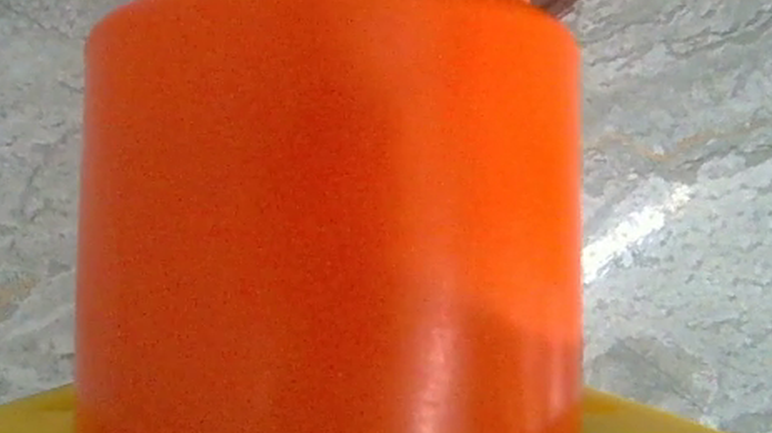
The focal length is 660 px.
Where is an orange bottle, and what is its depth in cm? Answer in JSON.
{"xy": [330, 297], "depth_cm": 5.4}
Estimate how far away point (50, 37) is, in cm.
12.4
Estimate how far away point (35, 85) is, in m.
0.12
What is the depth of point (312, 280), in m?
0.05
